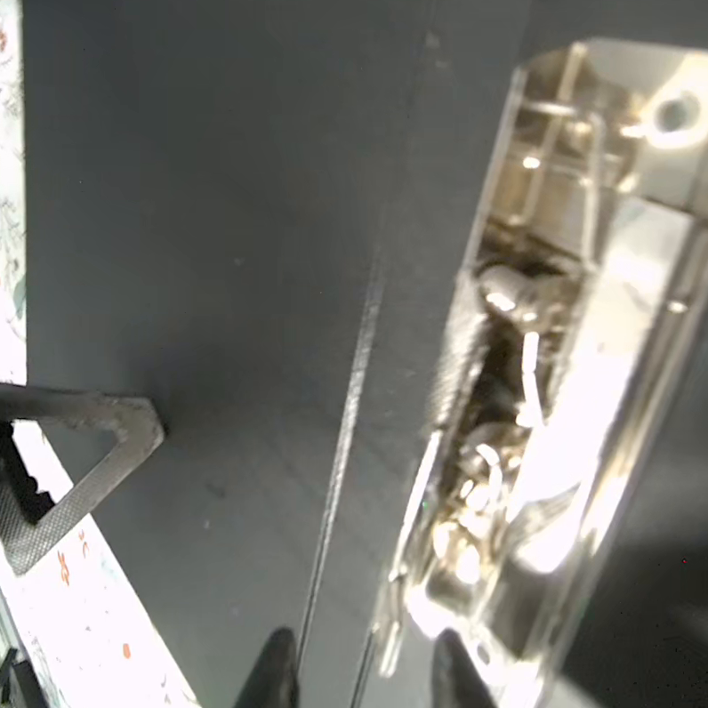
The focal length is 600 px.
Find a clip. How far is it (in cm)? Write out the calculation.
Position in the image: (585, 356)
Edge pixels: (433, 636), (671, 44)
Size in the image = √((671 − 433)² + (636 − 44)²) = 638 px
Physical size ≈ 10.0 cm
Depth = focal length × physical size / size in the image = 600 × 10.0 / 638 = 9.4 cm
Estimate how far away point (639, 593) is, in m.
0.09
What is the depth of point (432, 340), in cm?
10.6
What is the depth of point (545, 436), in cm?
9.2
